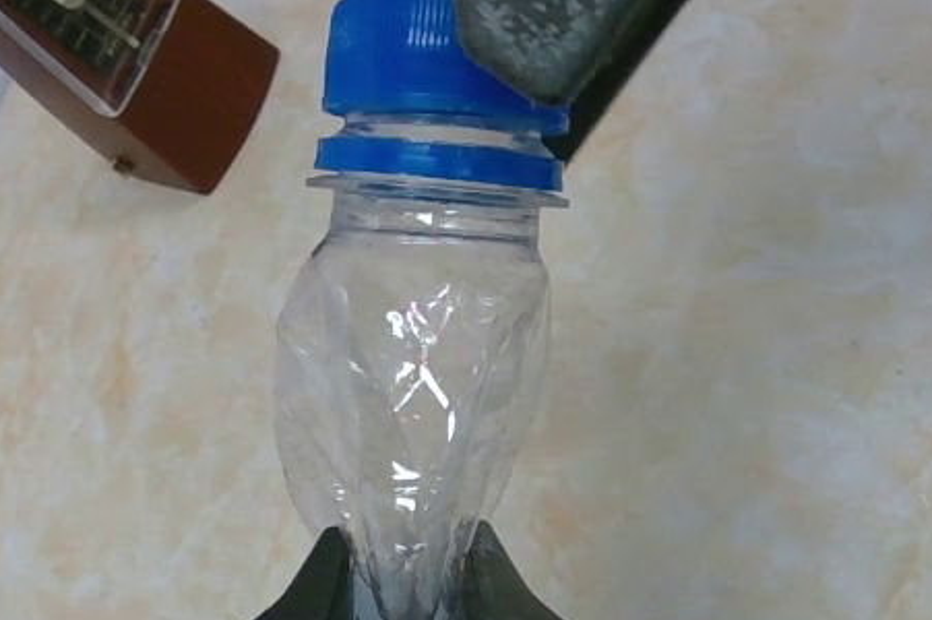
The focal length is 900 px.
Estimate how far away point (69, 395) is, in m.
0.51
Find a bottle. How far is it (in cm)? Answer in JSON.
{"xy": [412, 333], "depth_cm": 11.2}
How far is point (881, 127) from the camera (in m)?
0.30
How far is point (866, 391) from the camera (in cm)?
28.3
